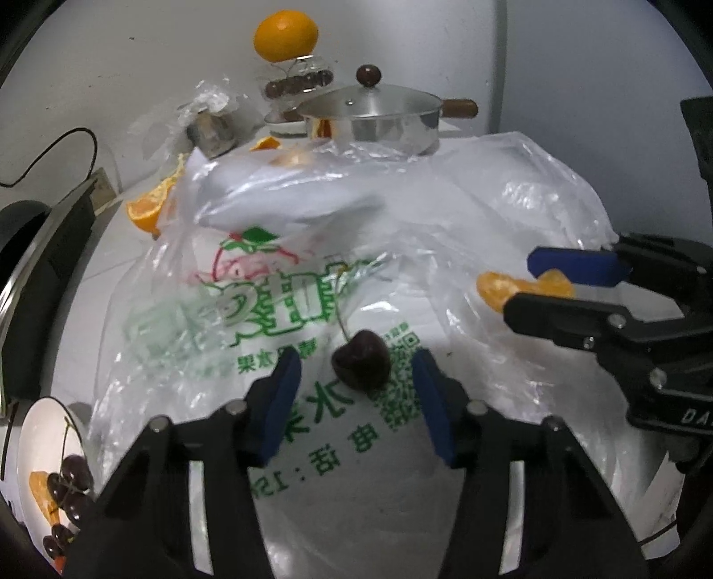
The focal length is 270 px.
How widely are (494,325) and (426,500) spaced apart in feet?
0.323

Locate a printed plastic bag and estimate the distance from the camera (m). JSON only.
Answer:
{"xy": [276, 312], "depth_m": 0.164}

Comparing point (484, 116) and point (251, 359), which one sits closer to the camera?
point (251, 359)

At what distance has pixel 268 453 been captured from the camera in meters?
0.068

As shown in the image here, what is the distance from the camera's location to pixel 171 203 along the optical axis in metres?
0.098

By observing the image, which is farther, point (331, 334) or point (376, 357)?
point (331, 334)

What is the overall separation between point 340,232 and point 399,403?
97 mm

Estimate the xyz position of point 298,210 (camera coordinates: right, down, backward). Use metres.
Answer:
(-0.026, -0.036, -0.122)

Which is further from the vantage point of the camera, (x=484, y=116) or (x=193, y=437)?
(x=484, y=116)

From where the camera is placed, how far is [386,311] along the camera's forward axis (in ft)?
0.525

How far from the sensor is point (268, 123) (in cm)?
36.5

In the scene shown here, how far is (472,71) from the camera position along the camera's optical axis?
0.500 metres

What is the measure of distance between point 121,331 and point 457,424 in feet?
0.506

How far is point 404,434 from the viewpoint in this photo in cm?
11.6

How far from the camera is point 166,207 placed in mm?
98

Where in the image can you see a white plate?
(40,428)

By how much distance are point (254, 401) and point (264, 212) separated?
0.264 ft

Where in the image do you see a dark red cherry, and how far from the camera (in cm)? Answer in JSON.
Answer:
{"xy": [362, 366], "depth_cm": 12.0}

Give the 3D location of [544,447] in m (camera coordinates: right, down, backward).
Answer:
(0.055, 0.046, -0.054)

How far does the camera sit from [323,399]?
0.130 m
